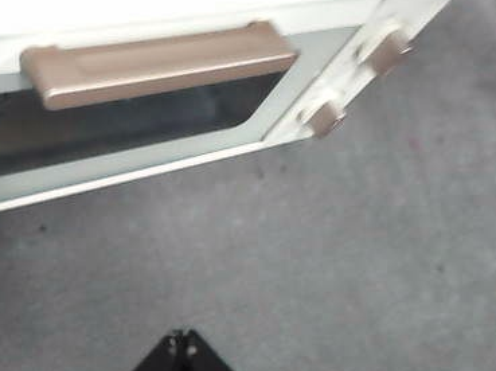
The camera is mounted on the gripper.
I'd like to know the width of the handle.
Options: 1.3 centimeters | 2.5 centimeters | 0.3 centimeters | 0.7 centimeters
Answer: 2.5 centimeters
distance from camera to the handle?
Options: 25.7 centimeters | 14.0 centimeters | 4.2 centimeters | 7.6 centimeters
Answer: 25.7 centimeters
